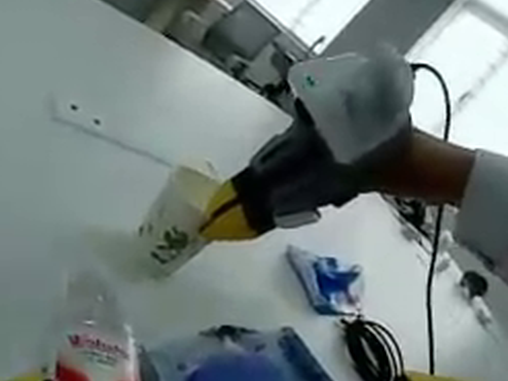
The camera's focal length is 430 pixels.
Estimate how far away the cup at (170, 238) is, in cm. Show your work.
Real size ≈ 9.9 cm
Opposite edges: (151, 273), (205, 176)
Size in pixels = sqrt((205 - 151)^2 + (273 - 176)^2) = 111 px
Depth = focal length * real size / size in pixels = 430 * 9.9 / 111 = 38.4 cm
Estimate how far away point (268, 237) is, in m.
0.607
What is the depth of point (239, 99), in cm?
110.0
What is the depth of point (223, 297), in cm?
42.5
